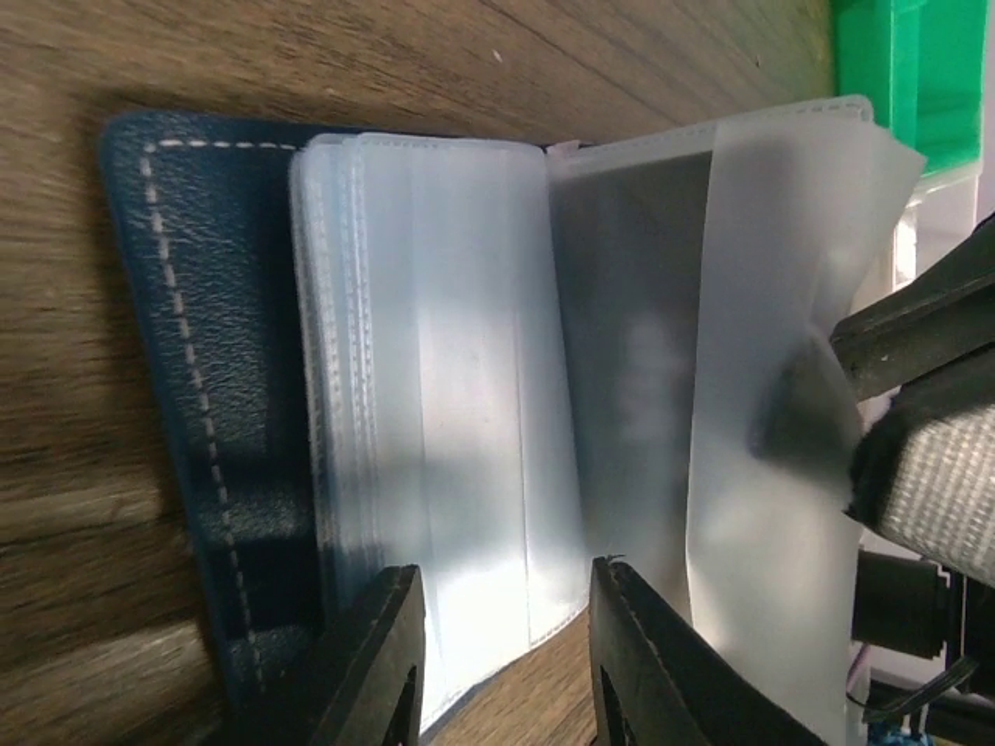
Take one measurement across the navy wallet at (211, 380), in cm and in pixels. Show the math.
Physical span ≈ 6.1 cm
Endpoints: (208, 609), (216, 116)
Apparent span = √((216 − 208)² + (609 − 116)²) = 493 px
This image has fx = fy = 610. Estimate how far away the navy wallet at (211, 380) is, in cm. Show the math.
Depth = focal length × physical span / apparent span = 610 × 6.1 / 493 = 7.5 cm
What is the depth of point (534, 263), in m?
0.108
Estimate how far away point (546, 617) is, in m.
0.117
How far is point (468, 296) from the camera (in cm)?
9.5
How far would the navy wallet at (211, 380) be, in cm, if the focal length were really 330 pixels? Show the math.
Depth = focal length × physical span / apparent span = 330 × 6.1 / 493 = 4.1 cm
